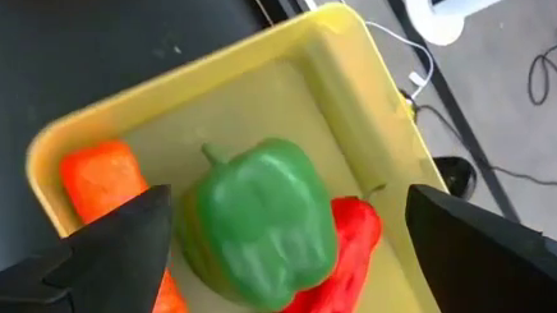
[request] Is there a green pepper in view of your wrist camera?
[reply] Yes, there is a green pepper in view.
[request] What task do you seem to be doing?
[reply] Picking or placing vegetables in a container.
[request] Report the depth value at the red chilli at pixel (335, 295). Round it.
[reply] Maybe 10 in.
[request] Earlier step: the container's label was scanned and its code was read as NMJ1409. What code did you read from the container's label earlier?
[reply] The code read from the label was NMJ1409.
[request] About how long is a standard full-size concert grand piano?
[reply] A concert grand piano is about 2.7 metres long.
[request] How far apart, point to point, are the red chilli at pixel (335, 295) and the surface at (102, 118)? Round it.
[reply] About 6 in.
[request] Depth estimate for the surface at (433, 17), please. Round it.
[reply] Its depth is about 61 in.
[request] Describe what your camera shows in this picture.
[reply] Two dark gripper fingers reach over a yellow container holding a green pepper, a red pepper-like item and an orange item, with cables on a grey surface beyond it.
